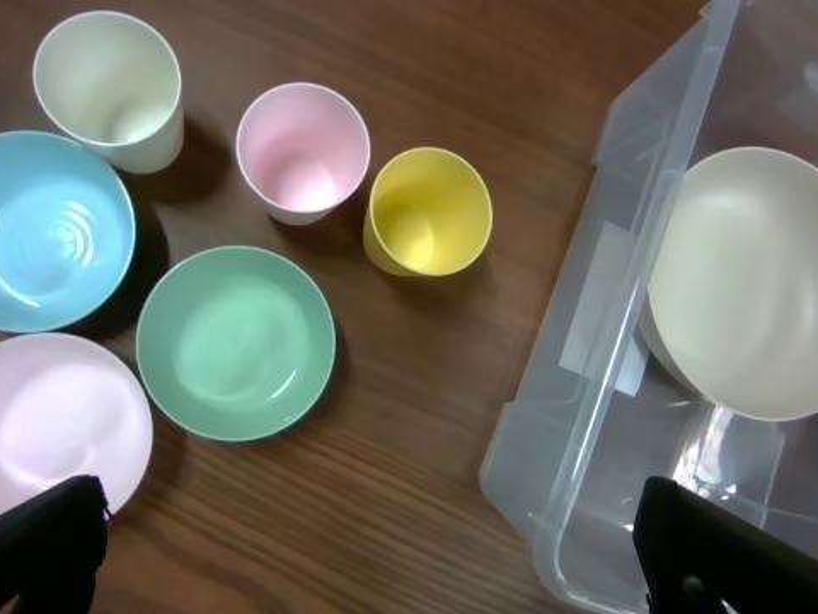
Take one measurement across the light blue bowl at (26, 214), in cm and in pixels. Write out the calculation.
Physical span ≈ 12.0 cm
Edges: (24, 132), (24, 331)
Span in the image = 331 − 132 = 199 px
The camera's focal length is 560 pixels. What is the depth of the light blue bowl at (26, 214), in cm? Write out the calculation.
Depth = focal length × physical span ÷ span in the image = 560 × 12.0 ÷ 199 = 33.8 cm
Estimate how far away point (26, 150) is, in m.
0.34
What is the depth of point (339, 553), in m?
0.38
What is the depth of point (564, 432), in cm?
29.6
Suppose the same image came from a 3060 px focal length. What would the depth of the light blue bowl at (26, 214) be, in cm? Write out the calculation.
Depth = focal length × physical span ÷ span in the image = 3060 × 12.0 ÷ 199 = 184.5 cm
